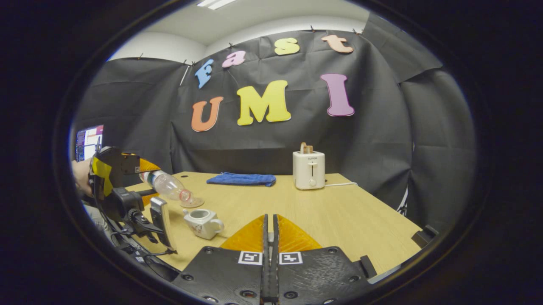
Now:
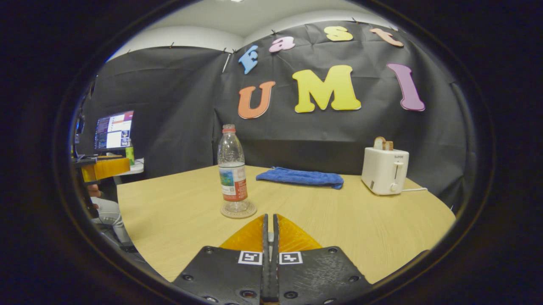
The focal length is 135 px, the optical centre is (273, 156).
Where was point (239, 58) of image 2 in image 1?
[196, 71]
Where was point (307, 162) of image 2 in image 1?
[248, 166]
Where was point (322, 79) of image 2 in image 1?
[260, 95]
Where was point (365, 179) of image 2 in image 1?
[293, 177]
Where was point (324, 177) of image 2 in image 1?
[259, 178]
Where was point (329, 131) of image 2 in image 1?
[264, 140]
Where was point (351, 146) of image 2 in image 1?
[283, 151]
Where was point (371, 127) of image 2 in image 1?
[300, 134]
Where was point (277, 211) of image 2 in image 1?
[218, 203]
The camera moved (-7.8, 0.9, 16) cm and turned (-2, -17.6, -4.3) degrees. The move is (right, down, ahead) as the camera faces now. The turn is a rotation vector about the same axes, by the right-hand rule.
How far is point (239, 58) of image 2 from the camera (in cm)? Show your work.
In image 1: (196, 71)
Lens distortion: too large to triangulate
Depth by eye ≈ 101.5 cm
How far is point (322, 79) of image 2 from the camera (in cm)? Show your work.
In image 1: (260, 95)
Lens distortion: too large to triangulate
Depth by eye ≈ 60.3 cm
